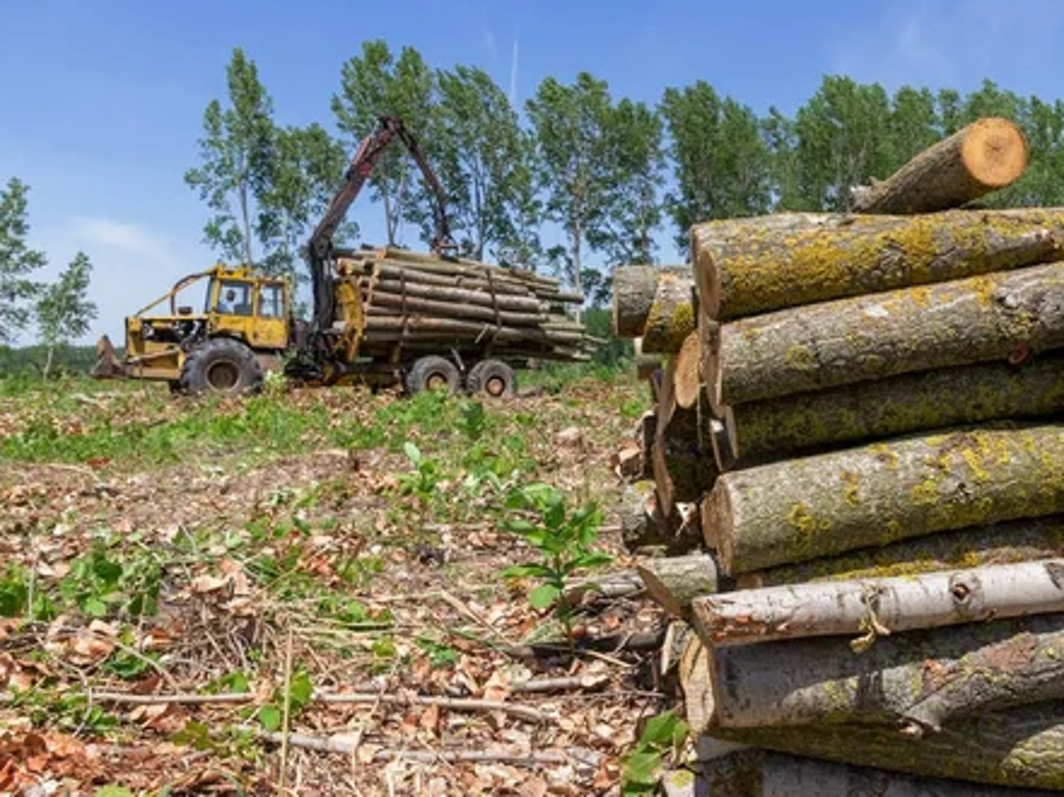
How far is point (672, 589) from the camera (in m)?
3.160
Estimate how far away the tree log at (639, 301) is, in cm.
376.4
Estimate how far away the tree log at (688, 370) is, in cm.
345.8
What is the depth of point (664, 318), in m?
3.643
